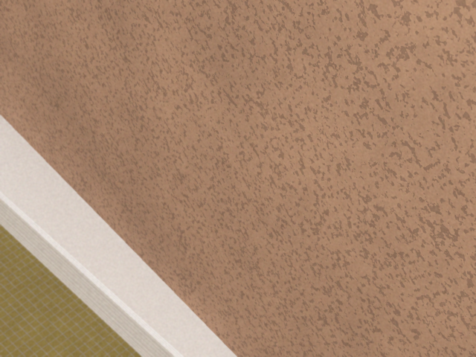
In terms of distance from the camera, does point (x=457, y=5) exceed point (x=246, y=309)? nope
What's nearer the camera in this picture, point (x=421, y=178) or point (x=44, y=11)? That's point (x=421, y=178).
How far from the camera would you say point (x=366, y=96) is (centimeters)? Around 22.5 centimeters.
Depth of point (x=202, y=147) from the viewer (centimeters)? Estimated at 31.2 centimeters.
